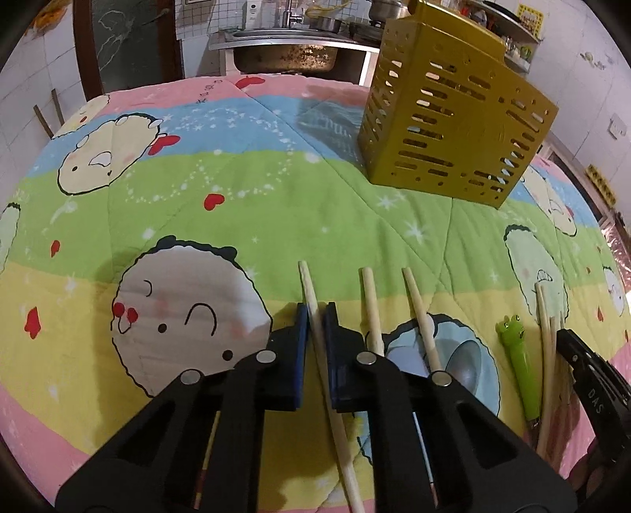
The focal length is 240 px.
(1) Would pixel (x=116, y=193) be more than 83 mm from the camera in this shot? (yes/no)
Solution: Yes
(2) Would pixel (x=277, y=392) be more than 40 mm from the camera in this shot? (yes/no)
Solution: Yes
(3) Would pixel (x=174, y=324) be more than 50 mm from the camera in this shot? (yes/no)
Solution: Yes
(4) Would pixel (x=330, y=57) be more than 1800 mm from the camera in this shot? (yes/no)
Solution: No
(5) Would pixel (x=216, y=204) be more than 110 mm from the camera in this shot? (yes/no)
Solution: Yes
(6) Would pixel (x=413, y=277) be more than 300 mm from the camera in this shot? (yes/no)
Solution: No
